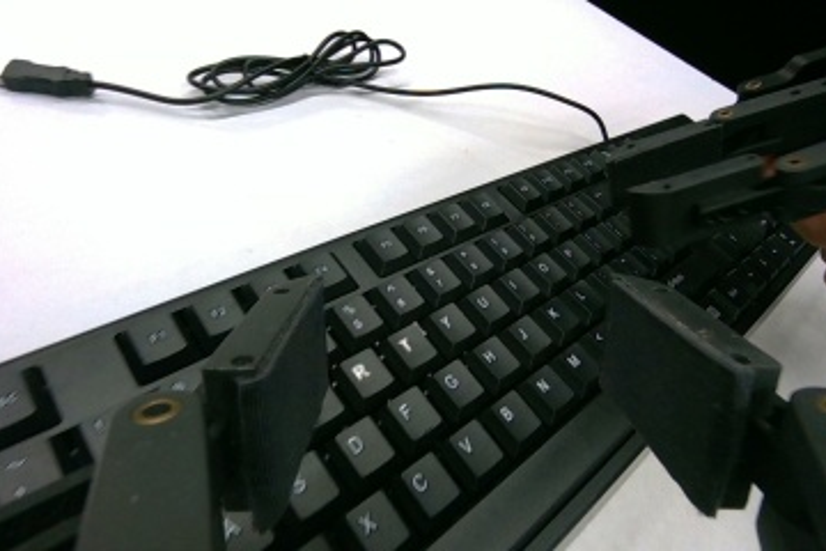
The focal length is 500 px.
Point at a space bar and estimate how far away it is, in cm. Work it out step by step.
Pixel: (505, 520)
Edges: (516, 468), (554, 511)
Size in the image = sqrt((554 - 516)^2 + (511 - 468)^2) = 57 px
Actual size ≈ 1.7 cm
Distance from the camera = focal length * actual size / size in the image = 500 * 1.7 / 57 = 14.9 cm
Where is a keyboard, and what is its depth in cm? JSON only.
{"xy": [471, 446], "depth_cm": 15.2}
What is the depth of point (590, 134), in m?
0.346
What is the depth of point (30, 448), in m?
0.121
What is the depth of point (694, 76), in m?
0.482
